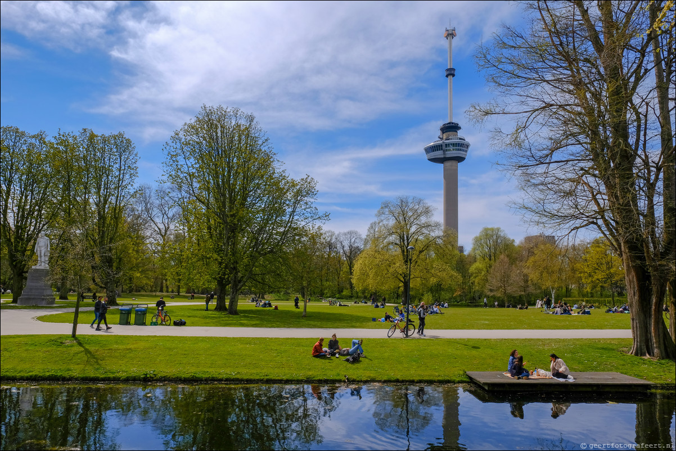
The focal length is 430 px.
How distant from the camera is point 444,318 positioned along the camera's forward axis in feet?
116

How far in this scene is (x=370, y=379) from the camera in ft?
48.0

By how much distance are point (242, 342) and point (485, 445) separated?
39.9ft

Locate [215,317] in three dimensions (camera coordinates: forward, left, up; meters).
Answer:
(30.44, 8.67, -6.49)

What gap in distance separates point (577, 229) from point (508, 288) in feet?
163

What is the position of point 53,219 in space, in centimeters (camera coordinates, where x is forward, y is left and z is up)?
(3831, 2531, 52)

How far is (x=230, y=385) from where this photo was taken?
13.7 m

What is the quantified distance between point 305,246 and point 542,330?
58.3 ft

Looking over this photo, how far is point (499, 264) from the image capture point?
6619 cm

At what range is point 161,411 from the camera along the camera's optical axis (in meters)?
10.6

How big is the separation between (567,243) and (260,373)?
41.8 ft

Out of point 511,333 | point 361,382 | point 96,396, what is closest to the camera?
point 96,396

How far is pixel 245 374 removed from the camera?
14.5 meters

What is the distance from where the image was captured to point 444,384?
14508 mm

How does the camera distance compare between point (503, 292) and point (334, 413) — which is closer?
point (334, 413)

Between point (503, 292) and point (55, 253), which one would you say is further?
point (503, 292)

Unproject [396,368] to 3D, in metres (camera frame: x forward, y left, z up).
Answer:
(15.82, -2.14, -5.23)

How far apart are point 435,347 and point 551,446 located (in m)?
10.1

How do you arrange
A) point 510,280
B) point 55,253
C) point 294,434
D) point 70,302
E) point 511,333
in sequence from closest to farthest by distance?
1. point 294,434
2. point 511,333
3. point 55,253
4. point 70,302
5. point 510,280

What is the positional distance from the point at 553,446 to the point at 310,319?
23689 millimetres

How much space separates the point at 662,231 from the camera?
1616 centimetres

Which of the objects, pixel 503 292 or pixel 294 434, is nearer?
pixel 294 434

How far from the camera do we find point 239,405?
37.3ft
